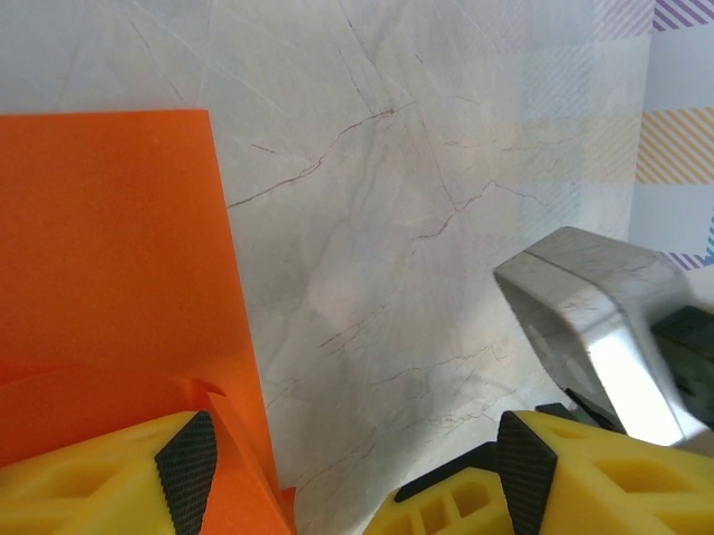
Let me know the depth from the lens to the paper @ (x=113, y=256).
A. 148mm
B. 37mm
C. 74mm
C. 74mm

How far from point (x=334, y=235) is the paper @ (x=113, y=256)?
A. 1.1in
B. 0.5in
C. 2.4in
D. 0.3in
C. 2.4in

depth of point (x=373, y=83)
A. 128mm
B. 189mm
A. 128mm

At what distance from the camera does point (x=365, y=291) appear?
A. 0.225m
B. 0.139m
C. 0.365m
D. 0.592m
B. 0.139m

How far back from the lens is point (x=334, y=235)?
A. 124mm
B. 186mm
A. 124mm

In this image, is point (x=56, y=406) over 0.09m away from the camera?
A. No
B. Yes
A. No

